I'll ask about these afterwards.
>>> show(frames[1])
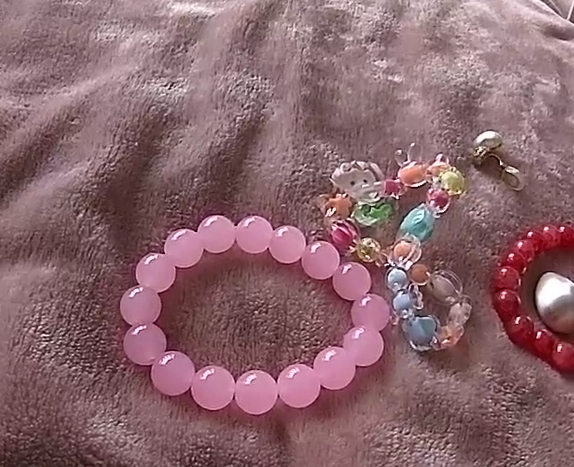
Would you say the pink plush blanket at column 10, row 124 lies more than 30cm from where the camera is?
nope
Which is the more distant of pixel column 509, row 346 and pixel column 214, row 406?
pixel column 509, row 346
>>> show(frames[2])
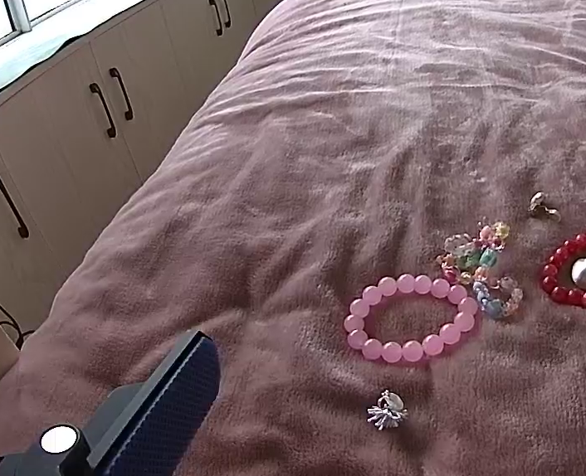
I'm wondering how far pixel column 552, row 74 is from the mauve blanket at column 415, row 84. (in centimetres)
around 15.2cm
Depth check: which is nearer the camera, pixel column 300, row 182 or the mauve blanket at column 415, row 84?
pixel column 300, row 182
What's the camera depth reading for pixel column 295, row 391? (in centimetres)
around 27.4cm
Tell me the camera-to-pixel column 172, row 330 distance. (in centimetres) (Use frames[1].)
around 15.0cm
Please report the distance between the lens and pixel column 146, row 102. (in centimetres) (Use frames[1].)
around 19.8cm
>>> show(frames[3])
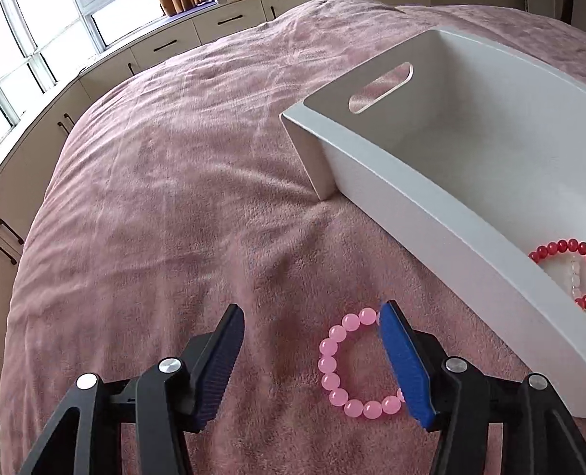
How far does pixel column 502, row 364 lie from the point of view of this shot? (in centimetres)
around 14.4cm
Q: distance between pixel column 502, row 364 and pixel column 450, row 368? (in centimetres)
around 12.5cm
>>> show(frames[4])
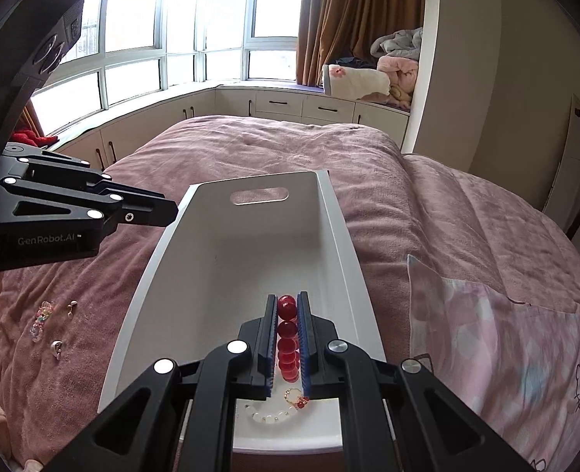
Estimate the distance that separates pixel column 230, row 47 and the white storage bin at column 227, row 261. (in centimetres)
around 251.9cm
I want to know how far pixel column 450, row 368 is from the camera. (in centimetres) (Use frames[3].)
around 7.0cm
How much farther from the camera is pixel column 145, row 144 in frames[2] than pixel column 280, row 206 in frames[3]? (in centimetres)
95.5cm
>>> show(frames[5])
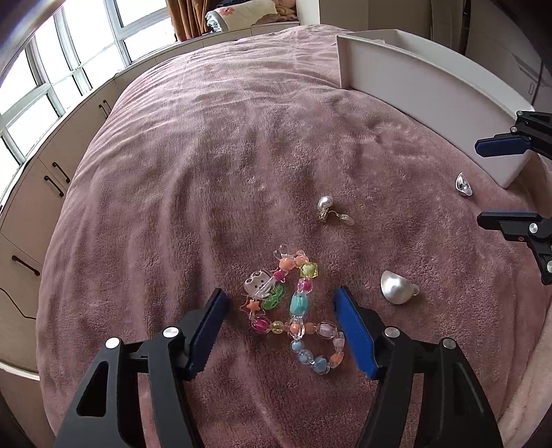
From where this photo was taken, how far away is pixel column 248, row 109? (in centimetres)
around 22.1cm
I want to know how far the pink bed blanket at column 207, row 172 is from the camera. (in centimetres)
around 17.3cm
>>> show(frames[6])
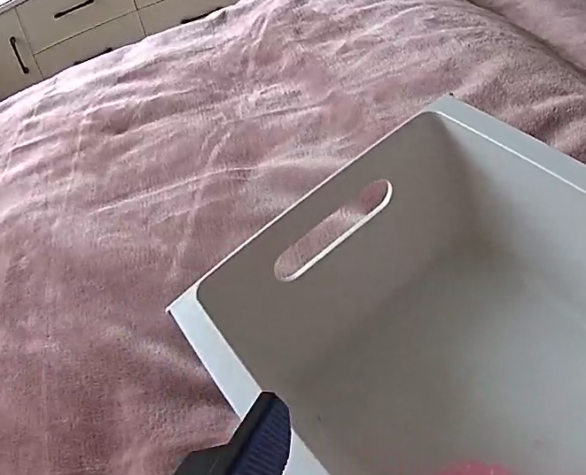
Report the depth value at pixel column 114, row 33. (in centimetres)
around 150.3cm
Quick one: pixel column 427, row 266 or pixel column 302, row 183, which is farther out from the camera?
pixel column 302, row 183
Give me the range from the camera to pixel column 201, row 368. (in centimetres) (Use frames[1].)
around 14.3cm
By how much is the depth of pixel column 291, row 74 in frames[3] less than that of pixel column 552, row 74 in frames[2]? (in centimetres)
8.5cm
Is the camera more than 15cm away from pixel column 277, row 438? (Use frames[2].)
yep
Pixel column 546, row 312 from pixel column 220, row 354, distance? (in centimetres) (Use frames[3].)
around 11.8cm
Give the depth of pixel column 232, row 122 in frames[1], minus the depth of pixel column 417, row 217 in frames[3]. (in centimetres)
5.2cm
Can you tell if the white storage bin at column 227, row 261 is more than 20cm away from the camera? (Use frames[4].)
yep
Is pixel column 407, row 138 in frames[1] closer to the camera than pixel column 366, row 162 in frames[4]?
yep
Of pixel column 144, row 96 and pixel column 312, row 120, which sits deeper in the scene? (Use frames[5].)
pixel column 144, row 96
